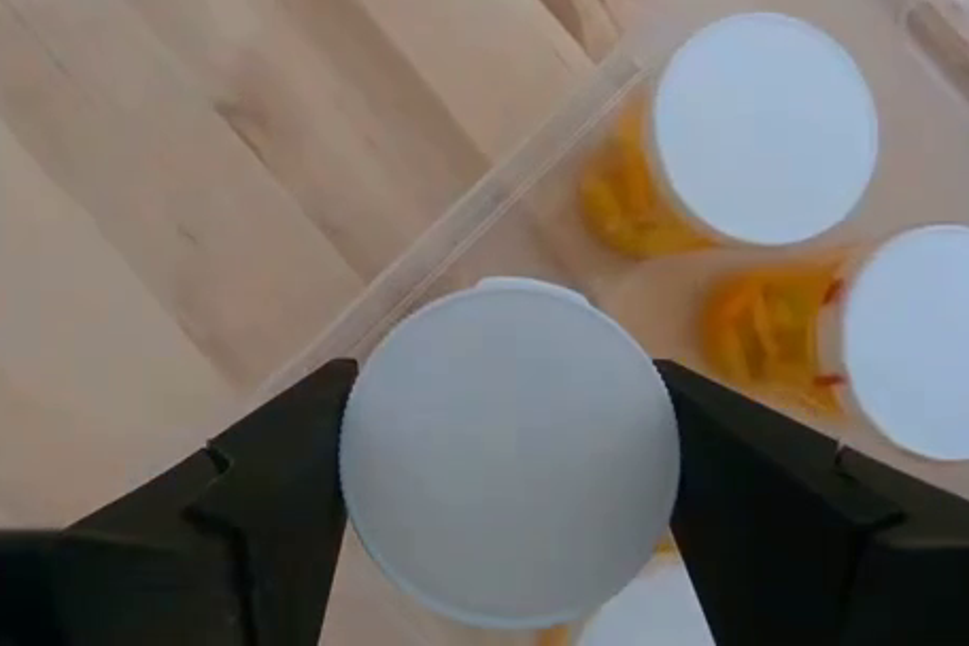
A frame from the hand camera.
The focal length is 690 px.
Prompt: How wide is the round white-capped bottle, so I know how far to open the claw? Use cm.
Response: 4.5 centimeters

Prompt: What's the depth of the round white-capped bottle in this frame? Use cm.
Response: 9.1 centimeters

